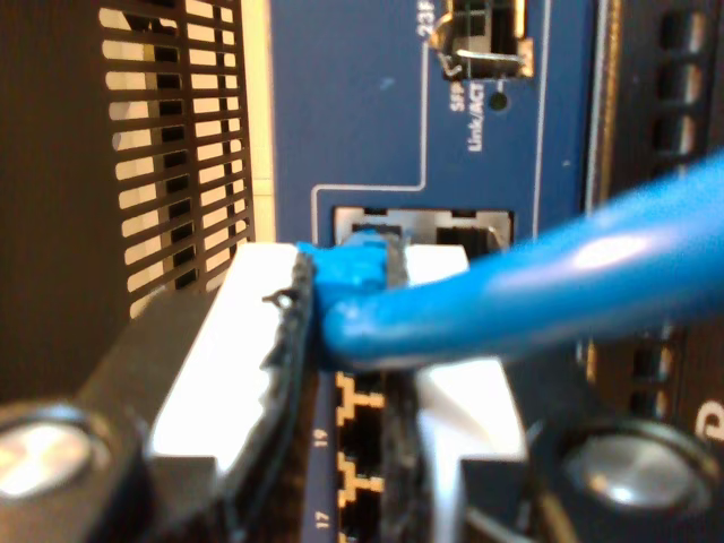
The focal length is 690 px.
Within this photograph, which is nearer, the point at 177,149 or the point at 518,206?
the point at 518,206

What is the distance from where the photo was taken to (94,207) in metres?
0.316

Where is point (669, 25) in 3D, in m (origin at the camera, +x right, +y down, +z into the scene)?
(0.033, -0.027, 0.077)

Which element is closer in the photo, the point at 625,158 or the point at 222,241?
the point at 625,158

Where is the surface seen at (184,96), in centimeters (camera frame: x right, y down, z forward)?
(-10.6, -9.8, 39.5)

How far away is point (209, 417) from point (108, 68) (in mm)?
293

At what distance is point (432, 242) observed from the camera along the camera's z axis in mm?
98

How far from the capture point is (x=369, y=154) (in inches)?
3.80

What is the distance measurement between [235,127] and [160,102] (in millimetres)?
104

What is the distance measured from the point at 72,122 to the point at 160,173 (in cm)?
7.6

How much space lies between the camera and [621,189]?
0.083 m

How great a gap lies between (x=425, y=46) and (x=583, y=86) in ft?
0.069

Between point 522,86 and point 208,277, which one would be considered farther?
point 208,277

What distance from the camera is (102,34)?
12.43 inches

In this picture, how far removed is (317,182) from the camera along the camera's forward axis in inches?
3.90

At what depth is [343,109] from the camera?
95mm

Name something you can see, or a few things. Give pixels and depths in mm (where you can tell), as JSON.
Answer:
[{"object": "cable", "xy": [532, 289]}, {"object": "port", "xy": [373, 221], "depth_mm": 99}]

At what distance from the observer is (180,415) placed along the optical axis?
0.230 ft
